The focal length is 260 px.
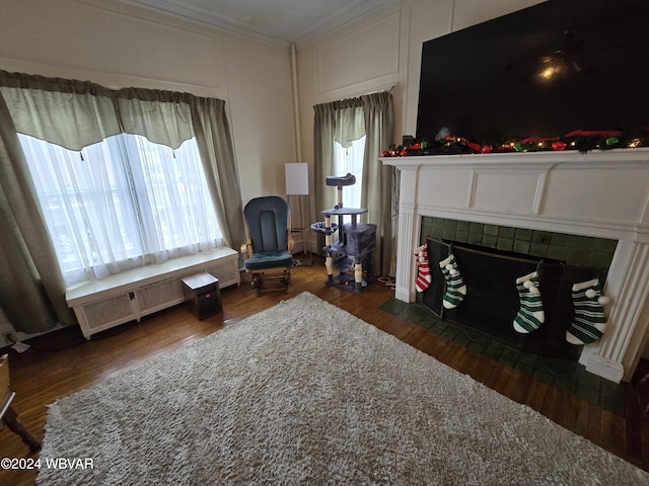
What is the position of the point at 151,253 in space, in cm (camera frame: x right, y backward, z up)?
(-185, -277, -11)

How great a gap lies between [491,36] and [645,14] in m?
0.78

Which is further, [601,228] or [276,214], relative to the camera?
[276,214]

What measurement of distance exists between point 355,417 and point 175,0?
3.72 metres

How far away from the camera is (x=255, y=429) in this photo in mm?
1435

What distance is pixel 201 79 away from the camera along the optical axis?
2832 millimetres

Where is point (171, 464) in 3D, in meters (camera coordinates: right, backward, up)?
(-0.75, -1.28, -1.10)

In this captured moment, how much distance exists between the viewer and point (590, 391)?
1625mm

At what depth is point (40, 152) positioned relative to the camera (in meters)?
2.09

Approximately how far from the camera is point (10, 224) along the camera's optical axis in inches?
78.4

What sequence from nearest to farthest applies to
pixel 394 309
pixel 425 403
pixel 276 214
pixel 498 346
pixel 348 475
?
pixel 348 475, pixel 425 403, pixel 498 346, pixel 394 309, pixel 276 214

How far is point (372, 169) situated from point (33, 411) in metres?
3.29

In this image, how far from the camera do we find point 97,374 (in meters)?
1.88

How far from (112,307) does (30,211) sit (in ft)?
3.17

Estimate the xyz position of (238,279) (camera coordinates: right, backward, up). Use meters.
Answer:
(-1.03, -3.13, -0.45)

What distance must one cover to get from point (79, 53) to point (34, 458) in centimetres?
286

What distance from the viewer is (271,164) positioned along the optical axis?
11.8ft

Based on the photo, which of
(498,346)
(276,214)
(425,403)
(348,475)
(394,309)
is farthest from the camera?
(276,214)

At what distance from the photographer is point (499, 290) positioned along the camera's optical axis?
2035 millimetres

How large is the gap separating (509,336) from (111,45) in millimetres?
4150

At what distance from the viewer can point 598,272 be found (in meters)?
1.66

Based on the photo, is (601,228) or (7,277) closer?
(601,228)

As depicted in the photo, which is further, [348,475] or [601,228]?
[601,228]
